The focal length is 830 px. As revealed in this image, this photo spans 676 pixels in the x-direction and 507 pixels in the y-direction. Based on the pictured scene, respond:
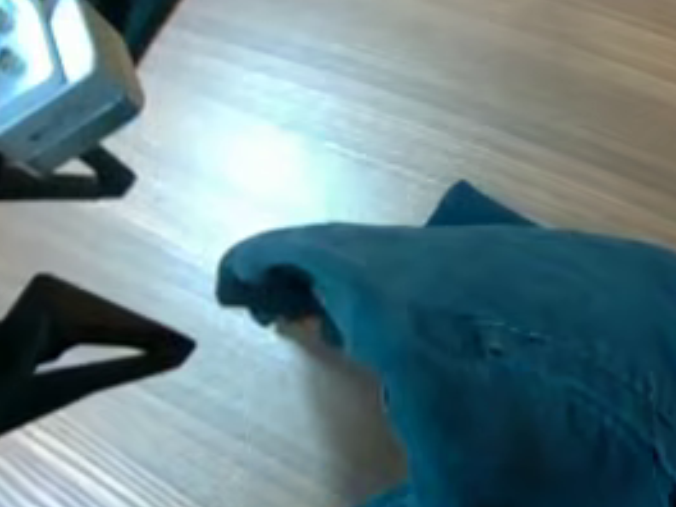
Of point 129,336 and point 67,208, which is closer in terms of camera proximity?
point 129,336

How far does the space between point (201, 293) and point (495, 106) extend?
214 mm

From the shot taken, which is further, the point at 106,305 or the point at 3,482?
the point at 3,482

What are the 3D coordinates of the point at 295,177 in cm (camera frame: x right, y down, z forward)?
(-2.4, -4.7, 53.3)

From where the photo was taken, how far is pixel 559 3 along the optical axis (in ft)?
1.642

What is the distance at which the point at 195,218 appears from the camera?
1.801ft

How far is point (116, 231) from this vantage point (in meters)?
0.567

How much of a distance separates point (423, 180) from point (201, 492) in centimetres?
22.4

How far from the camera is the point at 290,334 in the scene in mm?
504

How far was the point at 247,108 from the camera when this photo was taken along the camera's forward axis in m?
0.558

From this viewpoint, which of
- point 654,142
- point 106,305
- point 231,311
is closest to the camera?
point 106,305

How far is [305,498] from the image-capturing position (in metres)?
0.475

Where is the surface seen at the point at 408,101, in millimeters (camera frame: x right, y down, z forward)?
(45, -95, 519)

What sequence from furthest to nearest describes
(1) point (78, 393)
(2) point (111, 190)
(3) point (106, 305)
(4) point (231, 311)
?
(4) point (231, 311) > (2) point (111, 190) > (1) point (78, 393) > (3) point (106, 305)

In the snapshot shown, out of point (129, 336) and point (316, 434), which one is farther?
point (316, 434)

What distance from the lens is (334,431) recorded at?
1.574 ft

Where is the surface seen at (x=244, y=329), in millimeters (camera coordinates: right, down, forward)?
(-53, 45, 515)

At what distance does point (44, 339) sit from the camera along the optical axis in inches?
10.47

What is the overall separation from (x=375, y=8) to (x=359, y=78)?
0.163 ft

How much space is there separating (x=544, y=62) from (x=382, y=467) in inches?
10.13

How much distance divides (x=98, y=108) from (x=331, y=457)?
27.3 centimetres

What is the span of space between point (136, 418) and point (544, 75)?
32.2cm

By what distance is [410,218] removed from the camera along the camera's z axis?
1.633 feet
